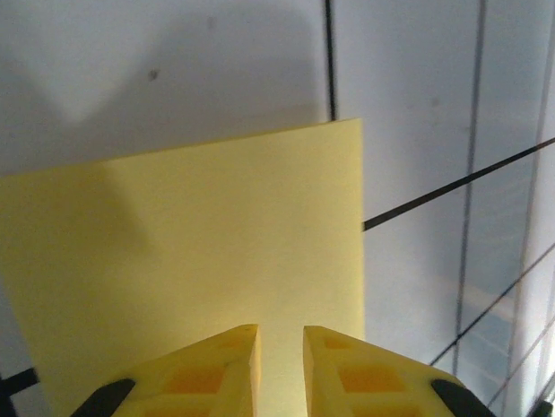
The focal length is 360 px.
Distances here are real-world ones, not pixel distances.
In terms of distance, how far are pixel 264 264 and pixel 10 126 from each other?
68mm

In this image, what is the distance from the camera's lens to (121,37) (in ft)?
0.234

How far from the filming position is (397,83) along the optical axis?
0.429 feet

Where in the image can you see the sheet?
(215, 228)

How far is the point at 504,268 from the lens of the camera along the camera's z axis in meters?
0.244

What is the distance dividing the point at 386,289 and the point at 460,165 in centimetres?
7.3

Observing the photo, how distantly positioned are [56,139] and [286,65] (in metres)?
0.060

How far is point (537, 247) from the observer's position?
0.284m

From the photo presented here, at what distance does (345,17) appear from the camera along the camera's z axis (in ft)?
0.357

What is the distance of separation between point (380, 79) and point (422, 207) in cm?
6.3

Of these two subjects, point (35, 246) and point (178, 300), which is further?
point (178, 300)

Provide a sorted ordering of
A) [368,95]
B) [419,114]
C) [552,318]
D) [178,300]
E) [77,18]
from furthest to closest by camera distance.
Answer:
[552,318] > [419,114] > [368,95] > [178,300] > [77,18]

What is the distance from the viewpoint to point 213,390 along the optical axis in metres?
0.072

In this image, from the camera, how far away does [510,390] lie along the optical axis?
0.314m

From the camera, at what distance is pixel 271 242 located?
0.105 m

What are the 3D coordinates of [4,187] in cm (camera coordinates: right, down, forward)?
(-4.9, -0.4, 6.3)

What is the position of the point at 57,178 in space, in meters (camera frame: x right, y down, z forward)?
(-0.043, -0.006, 0.068)

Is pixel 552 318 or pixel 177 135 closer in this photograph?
pixel 177 135
